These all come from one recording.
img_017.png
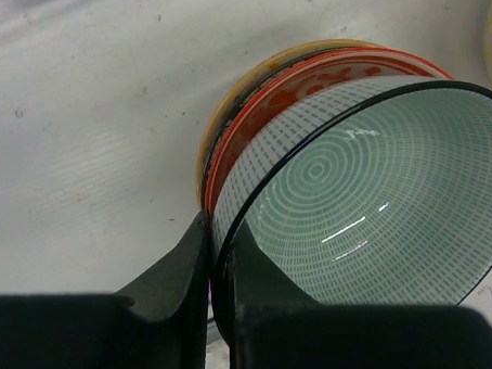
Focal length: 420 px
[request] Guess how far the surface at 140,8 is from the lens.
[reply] About 20.2 centimeters
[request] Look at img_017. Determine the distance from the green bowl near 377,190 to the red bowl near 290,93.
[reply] About 5.6 centimeters
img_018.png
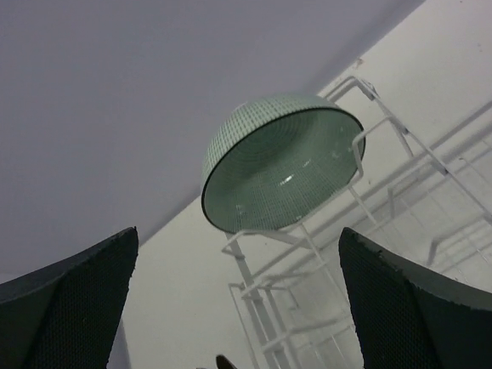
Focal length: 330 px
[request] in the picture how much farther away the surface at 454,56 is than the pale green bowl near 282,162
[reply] About 20.1 centimeters
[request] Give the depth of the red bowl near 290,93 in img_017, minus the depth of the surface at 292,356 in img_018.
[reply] -30.1 centimeters
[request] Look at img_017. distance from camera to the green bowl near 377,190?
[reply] About 17.1 centimeters
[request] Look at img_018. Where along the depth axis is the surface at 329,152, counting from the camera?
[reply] About 22.6 centimeters
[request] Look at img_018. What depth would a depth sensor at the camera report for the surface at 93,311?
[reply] About 11.1 centimeters
